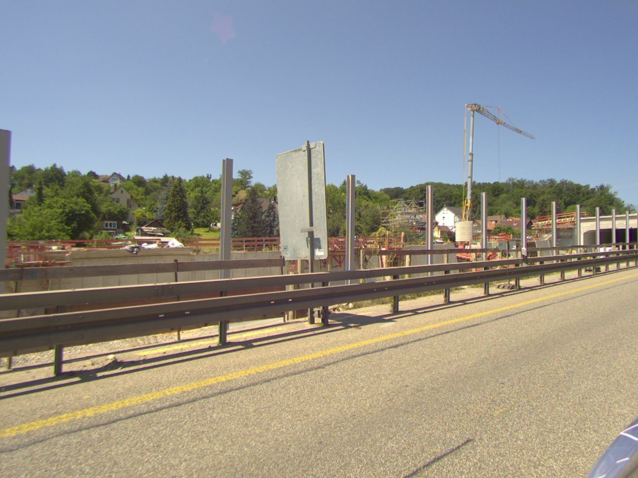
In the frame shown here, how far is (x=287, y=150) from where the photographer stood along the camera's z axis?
25.2ft

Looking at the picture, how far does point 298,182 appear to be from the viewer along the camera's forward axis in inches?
296

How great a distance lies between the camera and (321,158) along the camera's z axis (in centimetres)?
710

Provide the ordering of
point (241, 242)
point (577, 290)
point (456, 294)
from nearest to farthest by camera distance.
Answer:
point (456, 294) → point (577, 290) → point (241, 242)

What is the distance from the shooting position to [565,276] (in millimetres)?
15003

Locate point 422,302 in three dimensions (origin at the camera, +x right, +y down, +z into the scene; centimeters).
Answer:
(246, 144, 957)

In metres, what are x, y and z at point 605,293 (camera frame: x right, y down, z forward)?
(7.68, 1.40, 10.89)

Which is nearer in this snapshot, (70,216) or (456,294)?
(456,294)

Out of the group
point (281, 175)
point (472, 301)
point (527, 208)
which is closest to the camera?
point (281, 175)

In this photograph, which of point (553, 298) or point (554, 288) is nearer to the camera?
point (553, 298)

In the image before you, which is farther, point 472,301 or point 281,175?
point 472,301

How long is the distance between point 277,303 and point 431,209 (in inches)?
859

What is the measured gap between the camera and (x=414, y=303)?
365 inches

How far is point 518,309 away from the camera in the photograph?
8539 mm

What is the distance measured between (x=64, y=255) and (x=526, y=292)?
1075 inches

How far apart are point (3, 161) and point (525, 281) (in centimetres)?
1505

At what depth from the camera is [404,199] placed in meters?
63.5

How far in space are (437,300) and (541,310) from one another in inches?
86.9

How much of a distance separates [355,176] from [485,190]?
990 cm

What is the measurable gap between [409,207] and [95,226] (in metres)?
55.9

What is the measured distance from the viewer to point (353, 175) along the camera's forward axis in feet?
47.6

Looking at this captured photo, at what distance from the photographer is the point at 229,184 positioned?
11.2 metres

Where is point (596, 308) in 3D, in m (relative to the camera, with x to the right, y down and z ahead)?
(5.94, 1.43, 8.71)
